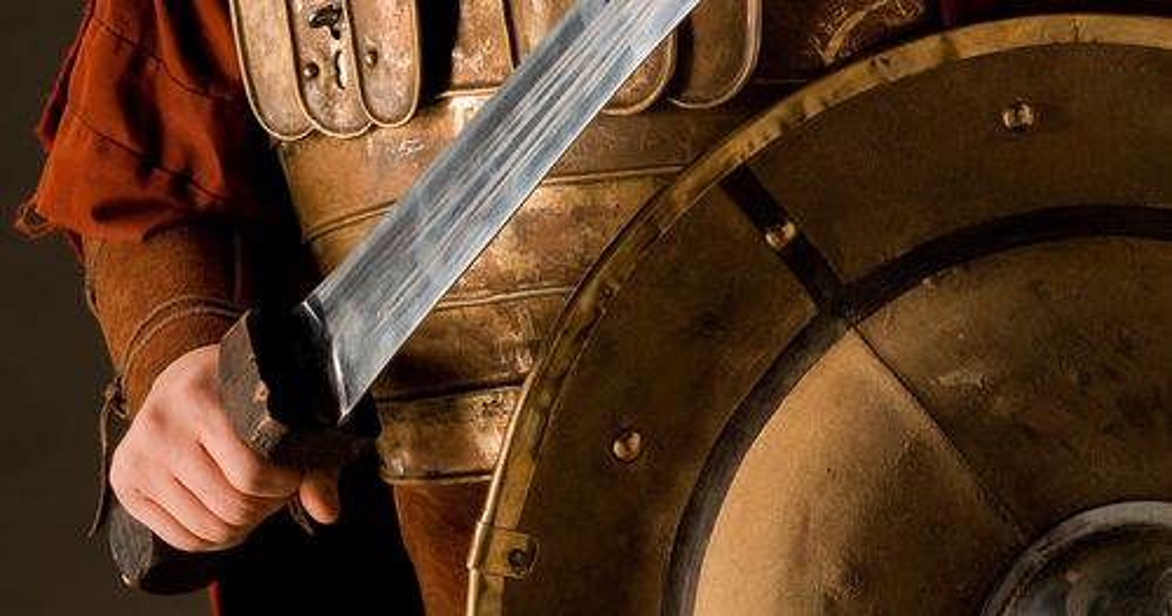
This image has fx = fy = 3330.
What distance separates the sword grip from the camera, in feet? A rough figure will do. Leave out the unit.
5
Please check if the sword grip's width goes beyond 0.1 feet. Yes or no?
Yes
